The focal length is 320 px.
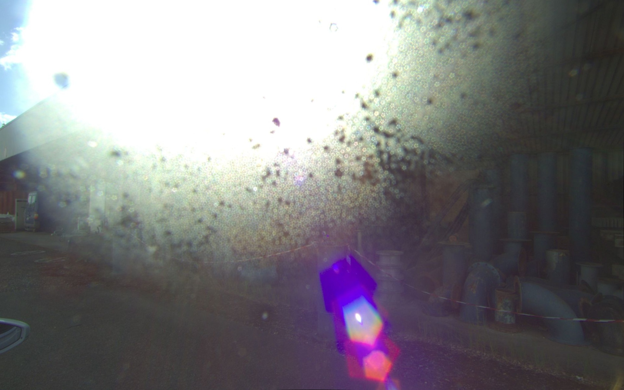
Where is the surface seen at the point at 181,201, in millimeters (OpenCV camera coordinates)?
(-4531, 9, 11066)

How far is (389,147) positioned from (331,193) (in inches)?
158

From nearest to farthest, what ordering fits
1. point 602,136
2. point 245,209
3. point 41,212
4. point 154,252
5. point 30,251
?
point 245,209
point 154,252
point 30,251
point 602,136
point 41,212

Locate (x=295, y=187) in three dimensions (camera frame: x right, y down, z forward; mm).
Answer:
(-832, -634, 15887)

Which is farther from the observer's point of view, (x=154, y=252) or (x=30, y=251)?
(x=30, y=251)

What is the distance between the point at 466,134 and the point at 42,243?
17.6 m

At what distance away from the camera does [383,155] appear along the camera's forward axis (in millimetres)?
17569

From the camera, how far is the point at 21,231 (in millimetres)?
18409

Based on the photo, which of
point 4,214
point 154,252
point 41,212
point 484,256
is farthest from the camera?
point 4,214

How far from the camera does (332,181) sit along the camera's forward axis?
21.7 metres

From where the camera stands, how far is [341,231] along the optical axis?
9212mm

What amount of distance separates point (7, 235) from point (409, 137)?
2049 cm

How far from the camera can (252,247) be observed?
21.9 ft

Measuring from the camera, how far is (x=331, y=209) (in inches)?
709

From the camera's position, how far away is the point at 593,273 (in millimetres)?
4923

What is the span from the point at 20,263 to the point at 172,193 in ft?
13.8

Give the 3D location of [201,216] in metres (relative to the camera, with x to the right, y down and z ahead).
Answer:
(-3.15, 0.42, 9.07)

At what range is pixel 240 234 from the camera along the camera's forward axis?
6.36m

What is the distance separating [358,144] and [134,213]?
10.5m

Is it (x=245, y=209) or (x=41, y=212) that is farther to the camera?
(x=41, y=212)

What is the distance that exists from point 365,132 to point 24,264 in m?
12.1

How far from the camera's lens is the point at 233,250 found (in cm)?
632

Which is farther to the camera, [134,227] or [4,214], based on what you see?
[4,214]
